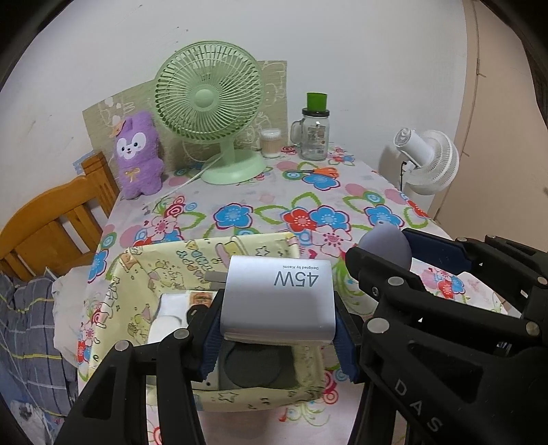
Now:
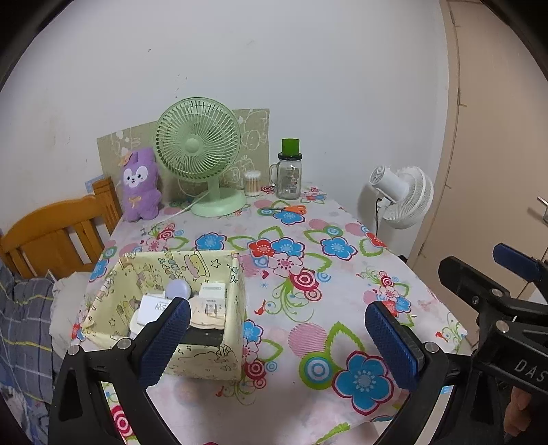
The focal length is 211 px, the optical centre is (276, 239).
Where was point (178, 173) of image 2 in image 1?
[185, 135]
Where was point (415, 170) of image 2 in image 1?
[439, 135]
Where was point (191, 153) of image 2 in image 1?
[203, 107]
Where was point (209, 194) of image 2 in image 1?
[222, 157]
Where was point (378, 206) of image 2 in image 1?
[403, 170]
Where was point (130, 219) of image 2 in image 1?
[129, 196]
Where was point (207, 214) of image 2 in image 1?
[222, 181]
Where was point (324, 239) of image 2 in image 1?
[367, 208]
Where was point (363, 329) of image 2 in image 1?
hidden
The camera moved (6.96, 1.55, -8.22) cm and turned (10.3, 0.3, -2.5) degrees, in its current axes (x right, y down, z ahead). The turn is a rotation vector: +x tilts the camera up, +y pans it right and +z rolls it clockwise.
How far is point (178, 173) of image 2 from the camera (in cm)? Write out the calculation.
In image 1: (185, 135)
Lens distortion: too large to triangulate
Estimated depth ≈ 46.6 cm
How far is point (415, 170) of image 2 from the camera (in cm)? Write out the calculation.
In image 1: (439, 135)
Lens distortion: too large to triangulate
Estimated depth ≈ 70.7 cm
